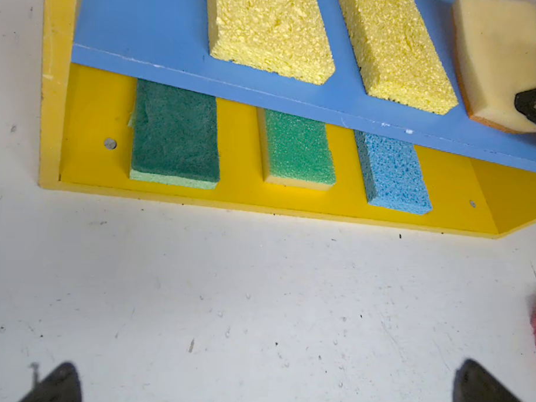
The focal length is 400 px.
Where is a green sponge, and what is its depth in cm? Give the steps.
Pixel: (176, 116)
Edge pixels: (134, 129), (216, 140)
Size in the image = √((216 − 134)² + (140 − 129)²) = 83 px
True size ≈ 6.7 cm
Depth = focal length × true size / size in the image = 400 × 6.7 / 83 = 32.3 cm
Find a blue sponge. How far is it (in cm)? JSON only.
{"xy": [391, 165], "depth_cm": 43.2}
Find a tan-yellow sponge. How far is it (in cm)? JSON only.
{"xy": [265, 19], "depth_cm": 23.3}
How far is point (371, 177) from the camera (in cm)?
41.2
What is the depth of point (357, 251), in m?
0.389
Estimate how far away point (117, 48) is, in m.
0.194
